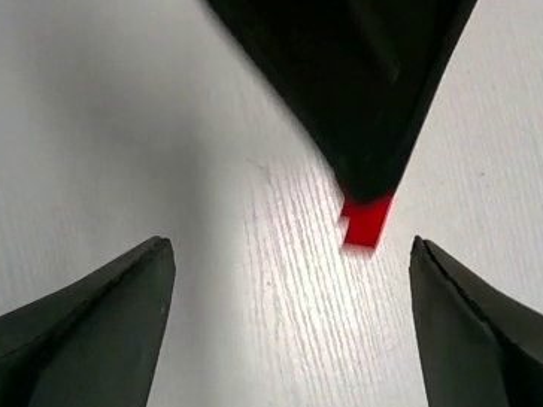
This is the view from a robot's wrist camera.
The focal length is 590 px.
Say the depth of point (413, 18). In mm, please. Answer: around 103 mm
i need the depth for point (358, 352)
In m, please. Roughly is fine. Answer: around 0.33 m
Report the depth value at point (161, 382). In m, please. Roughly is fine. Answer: around 0.32 m
